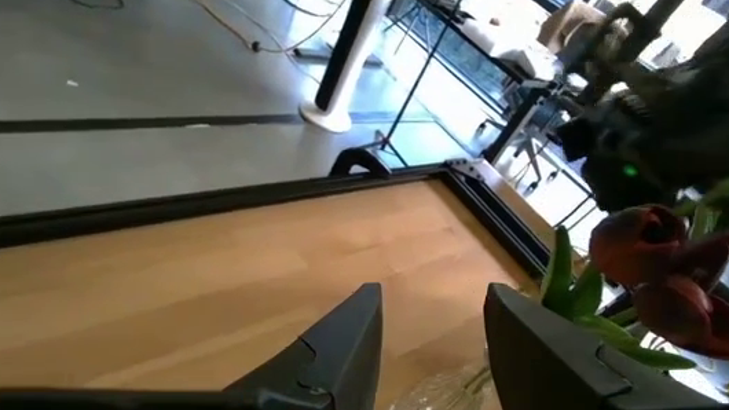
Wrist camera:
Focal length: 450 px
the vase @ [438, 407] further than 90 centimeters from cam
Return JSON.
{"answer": false}

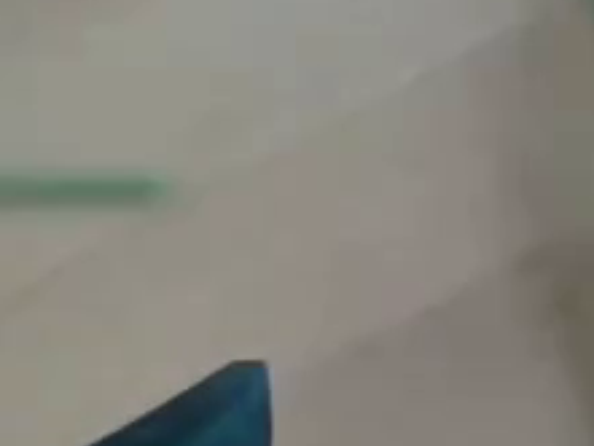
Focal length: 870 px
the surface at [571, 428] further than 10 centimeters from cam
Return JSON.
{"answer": true}

